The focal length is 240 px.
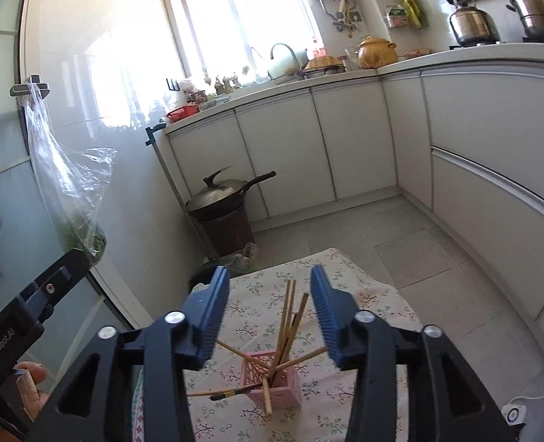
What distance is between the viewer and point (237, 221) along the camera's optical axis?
1.115 meters

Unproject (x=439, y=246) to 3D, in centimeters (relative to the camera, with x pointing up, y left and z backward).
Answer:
(-12.0, -74.4, -85.5)

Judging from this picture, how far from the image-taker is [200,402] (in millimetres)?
346

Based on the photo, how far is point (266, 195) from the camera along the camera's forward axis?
4.356 ft

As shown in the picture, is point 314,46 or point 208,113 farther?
point 314,46

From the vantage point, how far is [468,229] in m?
0.668

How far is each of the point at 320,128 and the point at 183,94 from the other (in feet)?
3.559

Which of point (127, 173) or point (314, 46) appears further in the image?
point (314, 46)

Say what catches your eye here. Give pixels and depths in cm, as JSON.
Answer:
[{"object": "desk", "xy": [370, 298], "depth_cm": 47.9}, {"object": "upright sticks", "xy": [288, 317], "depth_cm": 32.5}]

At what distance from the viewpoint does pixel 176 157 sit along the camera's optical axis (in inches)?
47.98

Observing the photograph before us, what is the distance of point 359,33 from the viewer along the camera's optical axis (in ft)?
4.159

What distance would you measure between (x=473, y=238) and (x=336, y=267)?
1.950 ft

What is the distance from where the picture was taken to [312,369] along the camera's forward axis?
0.371 m

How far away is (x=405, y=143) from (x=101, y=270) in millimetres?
1346

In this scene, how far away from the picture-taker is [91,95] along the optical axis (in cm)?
57.6

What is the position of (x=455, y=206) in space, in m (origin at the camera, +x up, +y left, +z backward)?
(0.052, -0.739, -0.734)

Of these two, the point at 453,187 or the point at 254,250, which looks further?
the point at 254,250

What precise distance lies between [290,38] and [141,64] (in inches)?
44.14
